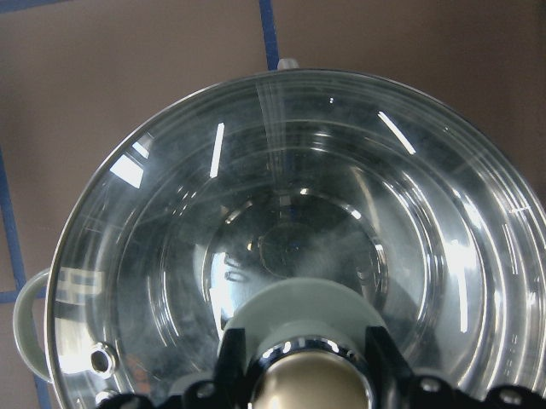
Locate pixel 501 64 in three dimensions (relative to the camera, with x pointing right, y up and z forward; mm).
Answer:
(177, 110, 312)

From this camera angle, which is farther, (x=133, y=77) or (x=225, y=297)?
(x=133, y=77)

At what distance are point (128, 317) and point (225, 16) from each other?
0.24 meters

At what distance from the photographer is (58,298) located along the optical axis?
0.19 meters

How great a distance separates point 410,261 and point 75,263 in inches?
7.81

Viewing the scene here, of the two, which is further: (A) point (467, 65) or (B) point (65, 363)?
(A) point (467, 65)

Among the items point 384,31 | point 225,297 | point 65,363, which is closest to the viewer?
point 65,363

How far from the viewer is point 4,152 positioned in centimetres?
32.5

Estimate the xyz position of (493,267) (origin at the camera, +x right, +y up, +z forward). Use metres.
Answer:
(0.111, -0.034, 0.203)

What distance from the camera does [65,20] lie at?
317 millimetres

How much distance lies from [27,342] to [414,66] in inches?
12.60

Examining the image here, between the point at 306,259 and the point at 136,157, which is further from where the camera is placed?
the point at 306,259

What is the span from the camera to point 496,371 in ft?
0.66

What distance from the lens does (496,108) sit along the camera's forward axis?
0.32 m

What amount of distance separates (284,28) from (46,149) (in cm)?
21.8

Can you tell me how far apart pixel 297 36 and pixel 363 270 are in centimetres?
19.0

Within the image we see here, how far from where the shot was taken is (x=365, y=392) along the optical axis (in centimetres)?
12.8

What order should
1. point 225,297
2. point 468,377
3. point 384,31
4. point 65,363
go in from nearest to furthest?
point 65,363 < point 468,377 < point 225,297 < point 384,31

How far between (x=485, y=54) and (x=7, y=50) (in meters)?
0.39

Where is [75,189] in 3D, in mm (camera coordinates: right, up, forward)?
(-168, 10, 326)

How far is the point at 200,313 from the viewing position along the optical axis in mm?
264

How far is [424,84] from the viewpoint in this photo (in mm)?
315

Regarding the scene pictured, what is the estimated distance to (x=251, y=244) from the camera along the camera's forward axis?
10.93 inches
